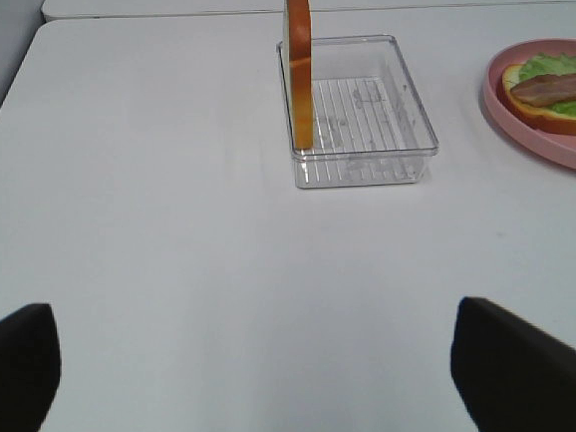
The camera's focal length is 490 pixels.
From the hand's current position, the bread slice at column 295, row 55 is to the right.
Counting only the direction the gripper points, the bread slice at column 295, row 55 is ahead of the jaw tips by 356 millimeters.
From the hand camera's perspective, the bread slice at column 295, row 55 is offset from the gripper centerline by 42 millimeters up.
